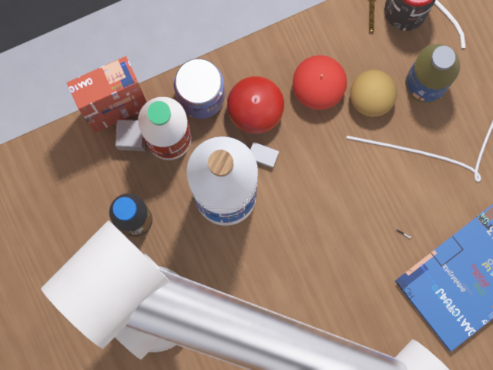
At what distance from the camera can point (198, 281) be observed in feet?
5.419

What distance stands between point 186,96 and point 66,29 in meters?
0.948

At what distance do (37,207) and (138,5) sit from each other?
0.906m

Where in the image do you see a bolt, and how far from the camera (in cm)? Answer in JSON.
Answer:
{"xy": [371, 16], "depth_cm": 169.3}

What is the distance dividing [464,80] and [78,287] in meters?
0.751

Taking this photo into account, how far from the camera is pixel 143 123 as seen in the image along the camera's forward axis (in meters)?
1.531

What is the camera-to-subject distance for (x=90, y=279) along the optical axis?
46.39 inches

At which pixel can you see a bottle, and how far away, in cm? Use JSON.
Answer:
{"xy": [130, 215], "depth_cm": 152.2}

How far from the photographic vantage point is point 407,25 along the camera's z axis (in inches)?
65.64

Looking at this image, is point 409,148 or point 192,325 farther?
point 409,148

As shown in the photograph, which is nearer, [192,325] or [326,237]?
[192,325]

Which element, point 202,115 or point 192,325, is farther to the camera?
point 202,115

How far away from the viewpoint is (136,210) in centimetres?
154.2

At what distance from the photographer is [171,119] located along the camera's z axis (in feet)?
4.966

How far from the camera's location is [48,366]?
5.369ft

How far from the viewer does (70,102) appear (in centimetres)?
244.1

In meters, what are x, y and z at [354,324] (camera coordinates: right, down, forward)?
(0.153, 0.198, 1.643)

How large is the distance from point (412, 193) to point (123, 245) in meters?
0.608

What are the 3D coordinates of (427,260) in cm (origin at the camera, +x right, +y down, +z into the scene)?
(25.6, 10.7, 164.0)
